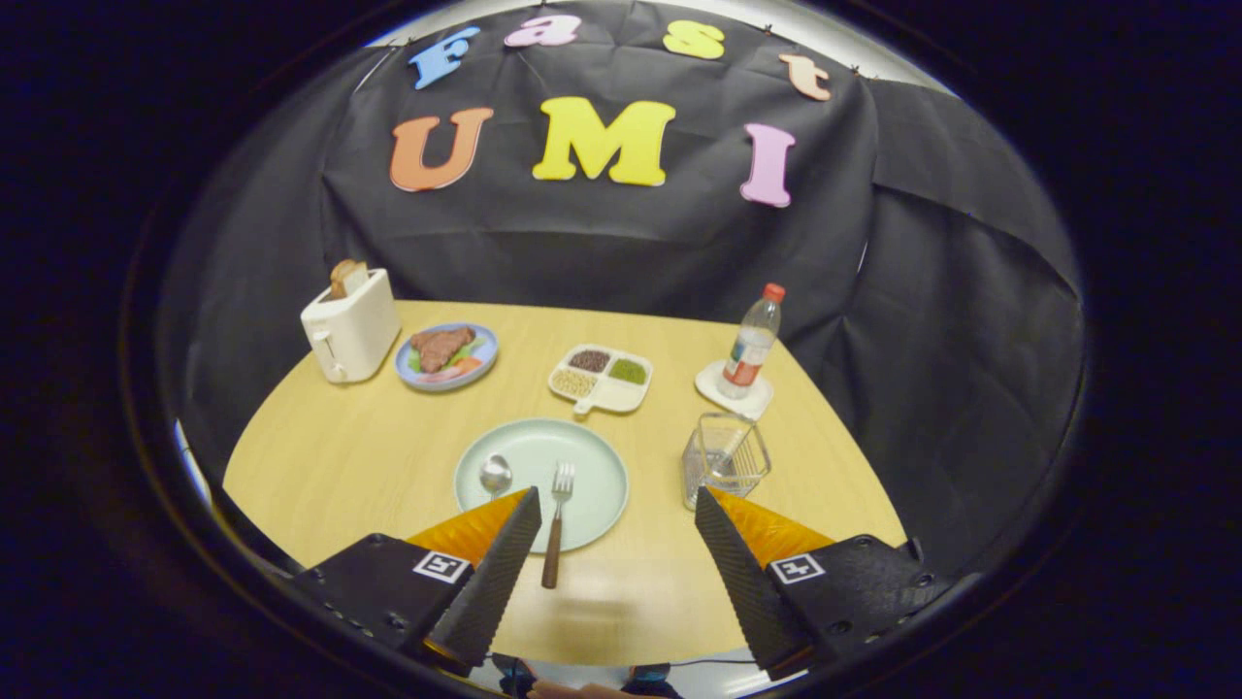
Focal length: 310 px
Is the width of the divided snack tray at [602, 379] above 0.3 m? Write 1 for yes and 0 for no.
0
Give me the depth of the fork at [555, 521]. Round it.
28 cm from the camera.
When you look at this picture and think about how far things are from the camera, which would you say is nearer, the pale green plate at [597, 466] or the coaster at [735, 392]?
It looks like the pale green plate is nearer.
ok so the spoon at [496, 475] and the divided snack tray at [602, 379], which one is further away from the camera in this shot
The divided snack tray is deeper.
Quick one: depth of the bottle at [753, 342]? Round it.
Somewhere near 46 cm.
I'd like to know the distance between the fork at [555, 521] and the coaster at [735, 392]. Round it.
Around 38 cm, point to point.
